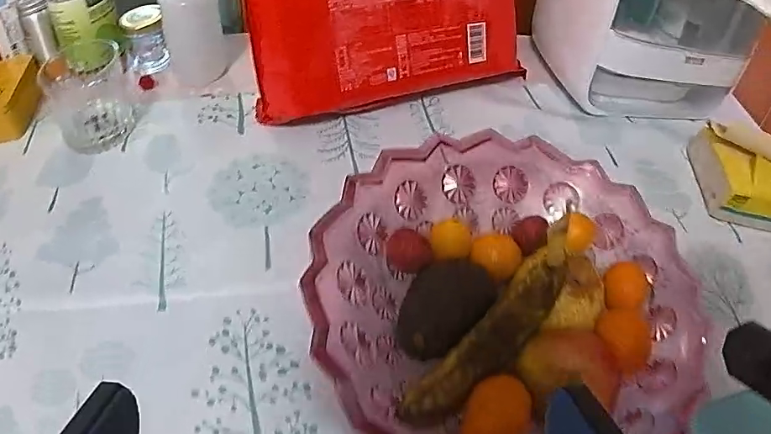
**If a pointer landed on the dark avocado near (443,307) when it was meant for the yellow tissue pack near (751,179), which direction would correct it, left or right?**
right

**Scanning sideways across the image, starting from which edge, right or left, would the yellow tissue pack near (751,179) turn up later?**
left

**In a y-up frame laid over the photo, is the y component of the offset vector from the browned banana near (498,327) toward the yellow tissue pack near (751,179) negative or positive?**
positive

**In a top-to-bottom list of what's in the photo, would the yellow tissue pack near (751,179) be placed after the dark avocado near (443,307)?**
no

